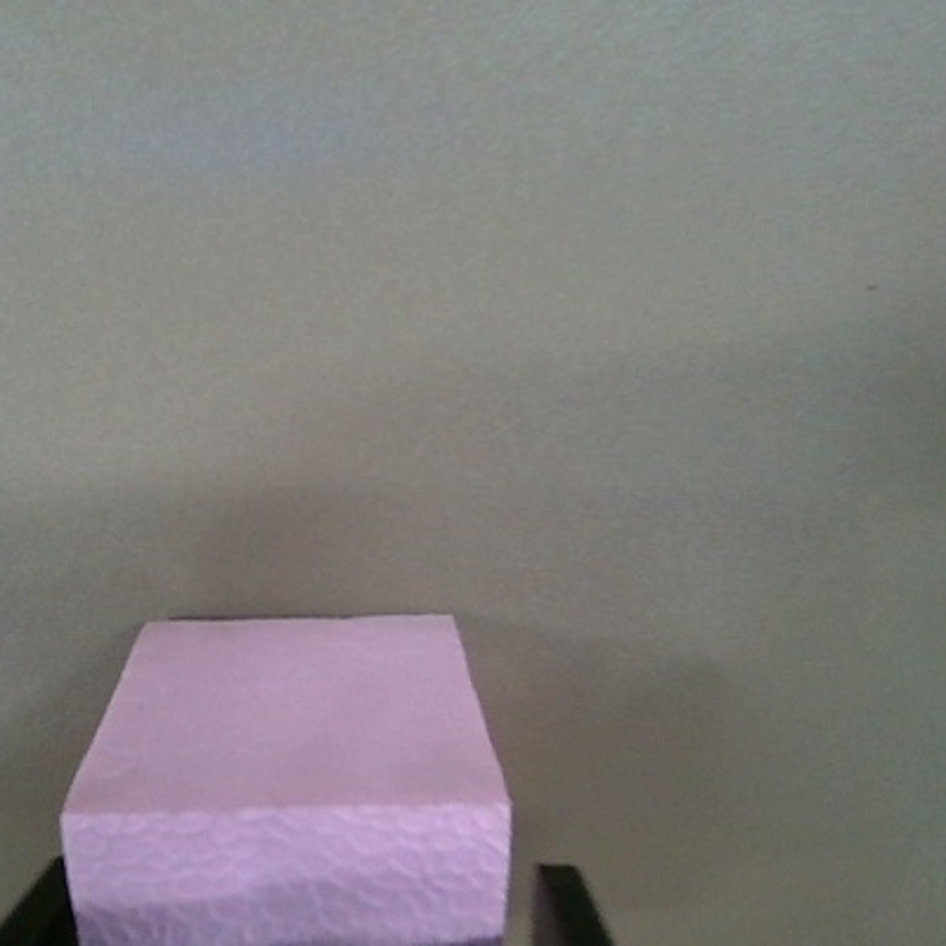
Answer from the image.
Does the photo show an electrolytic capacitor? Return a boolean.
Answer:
False
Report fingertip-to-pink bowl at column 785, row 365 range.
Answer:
I'd need a view that shows the pink bowl, and this one doesn't.
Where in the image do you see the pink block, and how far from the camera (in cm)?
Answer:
column 289, row 779, 12.2 centimetres
